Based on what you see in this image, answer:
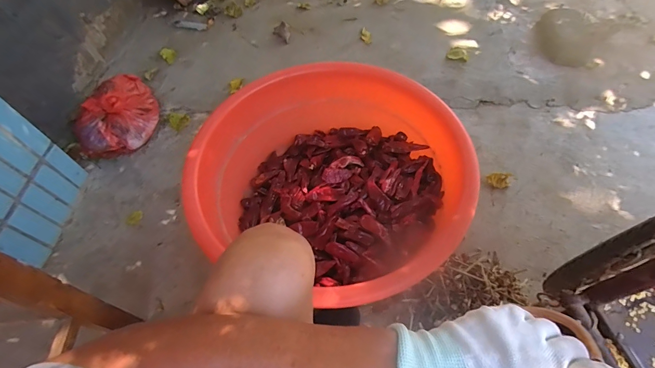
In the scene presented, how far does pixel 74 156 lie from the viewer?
37.39 inches

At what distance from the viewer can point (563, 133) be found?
3.132ft

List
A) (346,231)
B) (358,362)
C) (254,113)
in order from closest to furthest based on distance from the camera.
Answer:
(358,362), (346,231), (254,113)

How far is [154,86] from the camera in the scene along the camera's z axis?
1.063 meters

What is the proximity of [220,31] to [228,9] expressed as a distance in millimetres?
121

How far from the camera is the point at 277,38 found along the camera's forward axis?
3.848ft

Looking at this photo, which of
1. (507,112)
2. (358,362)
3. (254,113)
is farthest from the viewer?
(507,112)

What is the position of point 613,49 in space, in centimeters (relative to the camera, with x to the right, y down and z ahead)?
(93.2, -43.9, 110.2)

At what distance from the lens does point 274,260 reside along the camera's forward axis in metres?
0.314

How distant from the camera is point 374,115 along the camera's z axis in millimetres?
890

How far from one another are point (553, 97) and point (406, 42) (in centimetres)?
47.8

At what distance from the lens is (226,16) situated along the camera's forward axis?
124.8 cm

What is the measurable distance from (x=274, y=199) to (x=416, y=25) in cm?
80.7

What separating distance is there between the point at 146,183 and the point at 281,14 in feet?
2.530

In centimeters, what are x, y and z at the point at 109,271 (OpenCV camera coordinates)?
(-51.6, 20.8, 80.2)

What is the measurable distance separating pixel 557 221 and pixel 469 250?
0.246 metres

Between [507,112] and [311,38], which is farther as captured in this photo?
[311,38]

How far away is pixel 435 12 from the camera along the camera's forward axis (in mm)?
1192

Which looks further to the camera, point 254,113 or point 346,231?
point 254,113

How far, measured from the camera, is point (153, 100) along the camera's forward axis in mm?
1022

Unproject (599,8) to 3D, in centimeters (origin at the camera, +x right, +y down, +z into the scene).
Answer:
(97.8, -63.3, 121.7)

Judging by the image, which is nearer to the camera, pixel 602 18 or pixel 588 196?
pixel 588 196

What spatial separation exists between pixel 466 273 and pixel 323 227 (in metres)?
0.311
